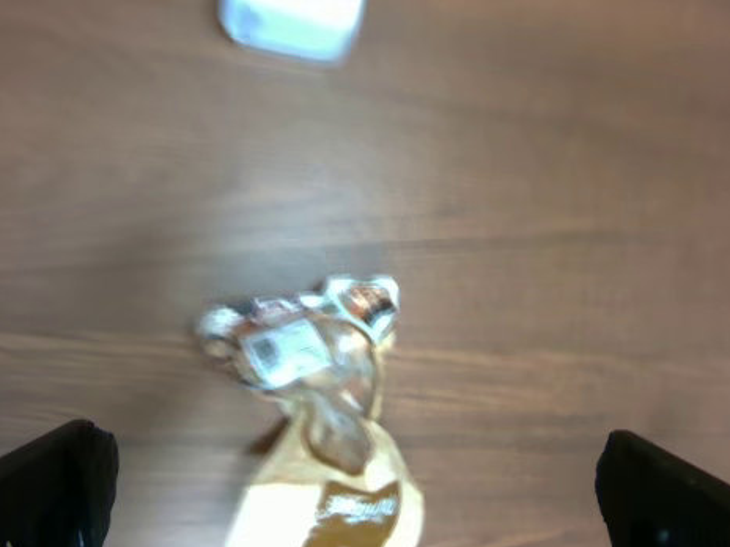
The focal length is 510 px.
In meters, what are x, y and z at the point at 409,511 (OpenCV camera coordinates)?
(0.031, 0.168, 0.360)

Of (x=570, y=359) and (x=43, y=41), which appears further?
(x=570, y=359)

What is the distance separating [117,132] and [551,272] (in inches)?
15.02

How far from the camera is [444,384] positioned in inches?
17.36

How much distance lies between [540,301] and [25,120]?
0.435 metres

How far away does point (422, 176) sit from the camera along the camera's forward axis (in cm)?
43.6

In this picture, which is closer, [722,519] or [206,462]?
[722,519]

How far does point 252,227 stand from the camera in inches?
15.49

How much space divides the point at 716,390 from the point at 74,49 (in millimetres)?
661

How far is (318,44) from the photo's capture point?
37.3cm

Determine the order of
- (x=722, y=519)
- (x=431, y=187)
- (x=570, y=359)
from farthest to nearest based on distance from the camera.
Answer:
1. (x=570, y=359)
2. (x=431, y=187)
3. (x=722, y=519)

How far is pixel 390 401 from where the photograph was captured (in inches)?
16.77

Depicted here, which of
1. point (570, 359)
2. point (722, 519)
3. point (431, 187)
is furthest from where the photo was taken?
point (570, 359)

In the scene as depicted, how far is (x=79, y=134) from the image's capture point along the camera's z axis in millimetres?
358

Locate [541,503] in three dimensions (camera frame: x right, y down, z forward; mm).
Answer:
(162, 211, 470)

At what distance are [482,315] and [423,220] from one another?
3.87 inches

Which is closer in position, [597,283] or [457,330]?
[457,330]

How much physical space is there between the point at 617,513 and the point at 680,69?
56.8 cm

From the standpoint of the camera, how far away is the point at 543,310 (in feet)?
1.545

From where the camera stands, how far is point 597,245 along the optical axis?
489 mm

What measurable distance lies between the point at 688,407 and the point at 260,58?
52.6cm

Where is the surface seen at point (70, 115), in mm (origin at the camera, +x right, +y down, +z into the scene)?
(-210, -113, 356)

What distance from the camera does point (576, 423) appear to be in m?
0.481
